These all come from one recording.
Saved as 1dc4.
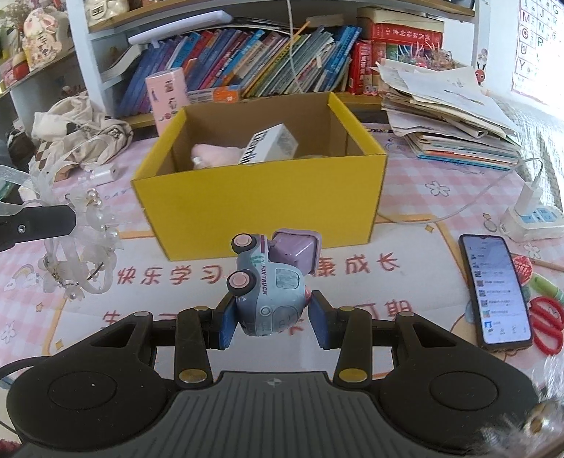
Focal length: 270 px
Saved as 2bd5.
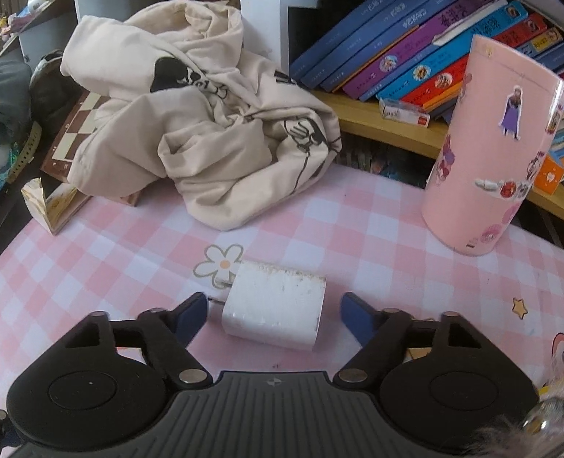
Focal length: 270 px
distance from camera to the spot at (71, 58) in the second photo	147 mm
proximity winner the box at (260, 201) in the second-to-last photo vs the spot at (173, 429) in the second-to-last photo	the spot at (173, 429) in the second-to-last photo
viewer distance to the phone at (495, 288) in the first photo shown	235 mm
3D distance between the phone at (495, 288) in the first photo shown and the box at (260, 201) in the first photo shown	282 mm
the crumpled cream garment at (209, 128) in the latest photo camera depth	195 mm
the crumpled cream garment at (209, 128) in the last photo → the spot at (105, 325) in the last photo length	166 mm
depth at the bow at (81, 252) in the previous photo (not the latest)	142 mm
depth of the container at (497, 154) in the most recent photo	131 mm
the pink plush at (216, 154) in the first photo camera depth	332 mm
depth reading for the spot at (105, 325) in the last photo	70 mm
